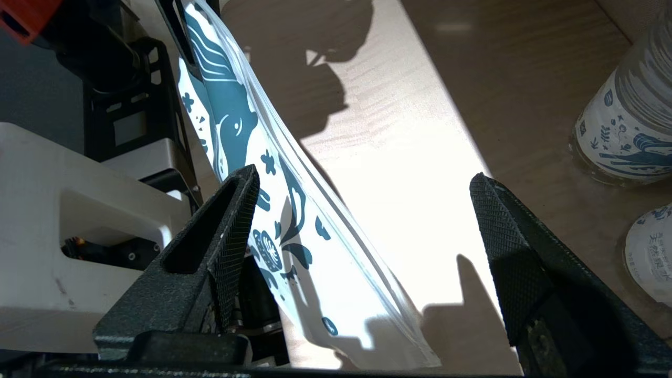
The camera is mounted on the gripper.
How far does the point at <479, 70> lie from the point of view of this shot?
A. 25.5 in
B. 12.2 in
B
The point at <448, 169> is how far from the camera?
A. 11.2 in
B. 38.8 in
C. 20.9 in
A
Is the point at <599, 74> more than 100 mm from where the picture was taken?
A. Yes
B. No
A
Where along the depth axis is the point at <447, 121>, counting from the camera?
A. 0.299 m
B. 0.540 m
A
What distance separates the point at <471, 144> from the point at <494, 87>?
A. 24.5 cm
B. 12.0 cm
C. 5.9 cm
C
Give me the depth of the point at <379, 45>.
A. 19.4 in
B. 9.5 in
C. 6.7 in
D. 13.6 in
D
